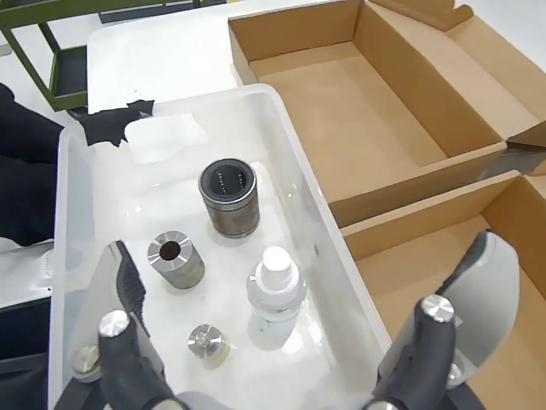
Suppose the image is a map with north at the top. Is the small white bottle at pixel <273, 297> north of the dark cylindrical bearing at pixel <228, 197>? no
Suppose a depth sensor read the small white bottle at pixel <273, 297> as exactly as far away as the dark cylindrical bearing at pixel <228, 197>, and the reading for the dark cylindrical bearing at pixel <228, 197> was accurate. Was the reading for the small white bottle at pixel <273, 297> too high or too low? too high
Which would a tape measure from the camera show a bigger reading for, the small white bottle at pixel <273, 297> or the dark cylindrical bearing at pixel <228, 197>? the dark cylindrical bearing
